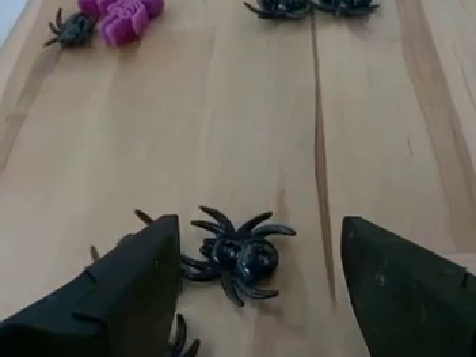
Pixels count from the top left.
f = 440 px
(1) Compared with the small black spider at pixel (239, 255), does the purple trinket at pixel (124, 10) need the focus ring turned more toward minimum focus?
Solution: no
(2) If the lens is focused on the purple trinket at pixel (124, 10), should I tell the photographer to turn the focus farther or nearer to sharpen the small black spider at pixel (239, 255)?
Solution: nearer
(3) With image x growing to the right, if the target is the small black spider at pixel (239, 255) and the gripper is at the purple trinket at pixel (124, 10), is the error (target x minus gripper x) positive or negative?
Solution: positive
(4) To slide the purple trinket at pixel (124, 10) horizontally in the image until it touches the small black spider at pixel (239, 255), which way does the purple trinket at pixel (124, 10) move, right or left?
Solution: right
